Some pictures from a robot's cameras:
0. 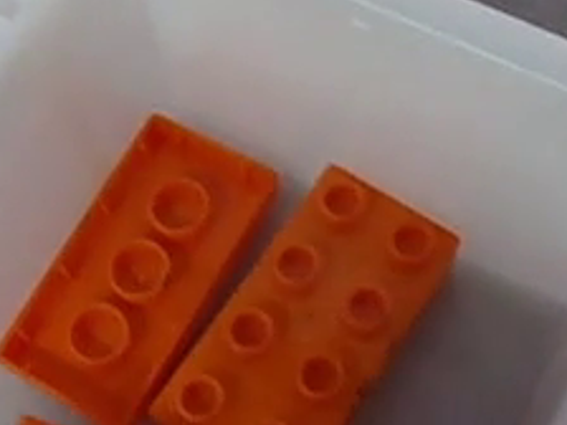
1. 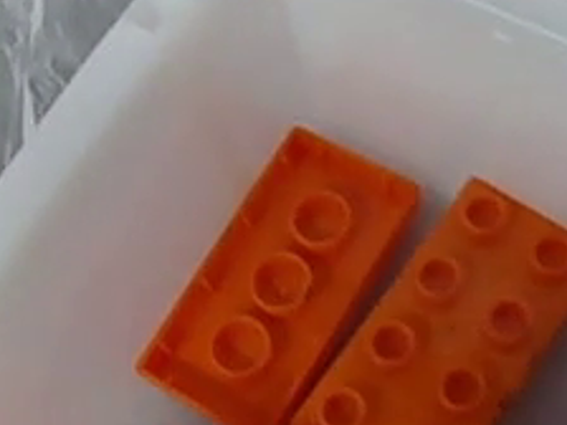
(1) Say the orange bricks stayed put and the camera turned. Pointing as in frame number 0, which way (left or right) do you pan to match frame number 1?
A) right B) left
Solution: B)
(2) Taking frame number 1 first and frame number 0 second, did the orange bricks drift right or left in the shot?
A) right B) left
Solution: B)
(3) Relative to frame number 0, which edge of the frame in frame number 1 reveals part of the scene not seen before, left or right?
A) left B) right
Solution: A)
